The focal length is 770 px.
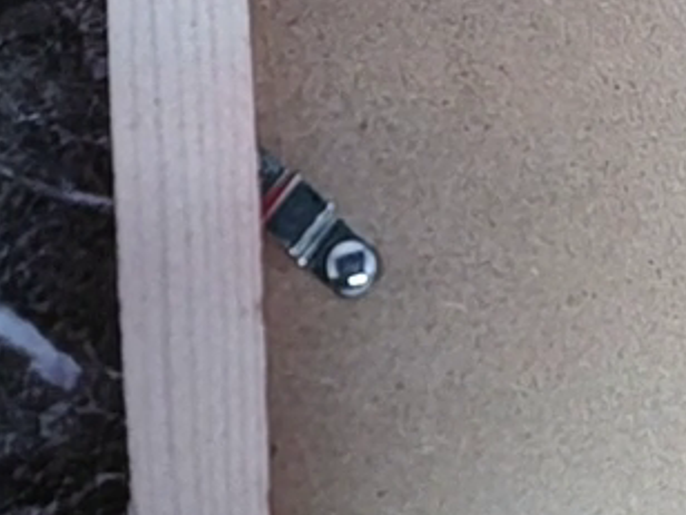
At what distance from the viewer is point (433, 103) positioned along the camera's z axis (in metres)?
0.103

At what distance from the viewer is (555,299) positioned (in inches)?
4.25

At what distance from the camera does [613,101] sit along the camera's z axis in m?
0.110

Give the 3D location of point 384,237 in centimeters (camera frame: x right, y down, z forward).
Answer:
(0.5, -0.3, 10.1)

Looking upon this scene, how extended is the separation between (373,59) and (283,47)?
1.2 centimetres

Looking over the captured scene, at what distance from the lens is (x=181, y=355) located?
3.40 inches

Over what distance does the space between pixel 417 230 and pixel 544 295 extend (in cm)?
2.2

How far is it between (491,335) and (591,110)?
3.6 centimetres

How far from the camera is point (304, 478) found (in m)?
0.100

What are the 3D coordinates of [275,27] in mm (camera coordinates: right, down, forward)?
(-8, -30, 98)

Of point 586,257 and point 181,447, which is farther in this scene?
point 586,257

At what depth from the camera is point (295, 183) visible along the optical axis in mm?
98

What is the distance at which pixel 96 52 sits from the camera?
0.095 m

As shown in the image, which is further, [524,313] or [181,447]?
[524,313]

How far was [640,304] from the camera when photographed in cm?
11.2

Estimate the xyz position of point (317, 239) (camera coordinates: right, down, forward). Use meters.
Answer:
(-0.003, -0.002, 0.099)

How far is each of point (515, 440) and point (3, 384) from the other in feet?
0.237

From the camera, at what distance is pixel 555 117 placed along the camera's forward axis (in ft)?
0.352

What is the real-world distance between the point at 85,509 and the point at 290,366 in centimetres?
3.5

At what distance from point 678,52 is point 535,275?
4.5 centimetres
